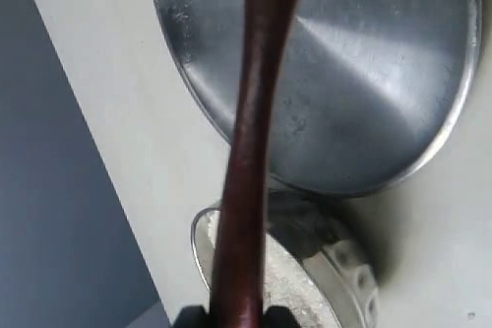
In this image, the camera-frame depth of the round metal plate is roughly 24 cm.
